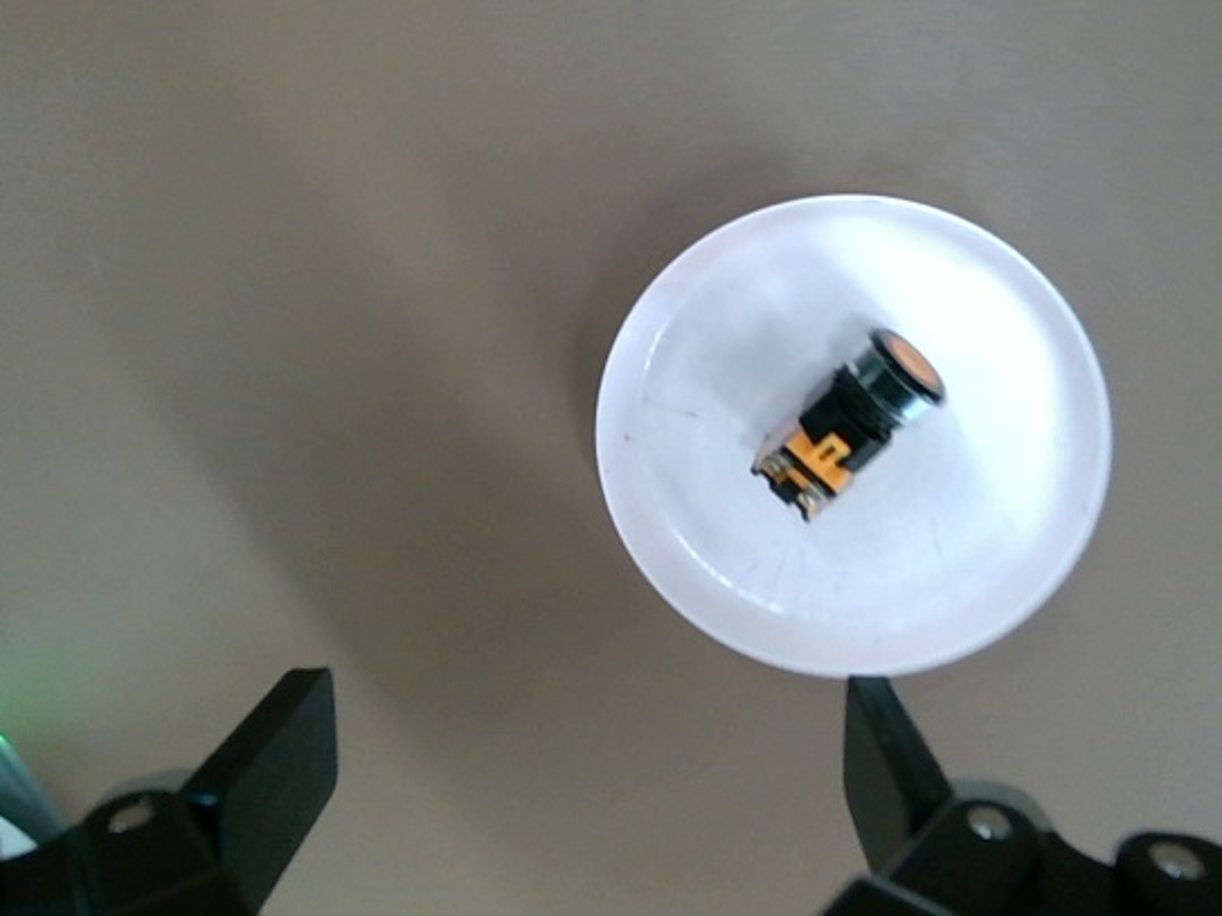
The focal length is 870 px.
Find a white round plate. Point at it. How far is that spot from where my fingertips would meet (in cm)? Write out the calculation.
Where the fingertips would meet: pixel (598, 696), depth ~ 16.4 cm
White round plate: pixel (962, 527), depth ~ 33.2 cm
Forward = object depth - fingertip depth = 33.2 - 16.4 = 16.8 cm
Right of the fingertips ~ 12.8 cm
Down from the fingertips ~ -0.3 cm
Straight-line distance = sqrt(forward**2 + right**2 + down**2) = sqrt(16.8**2 + 12.8**2 + (-0.3)**2) = 21.1 cm
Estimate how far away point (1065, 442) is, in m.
0.311
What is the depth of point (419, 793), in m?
0.415
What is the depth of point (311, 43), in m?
0.340
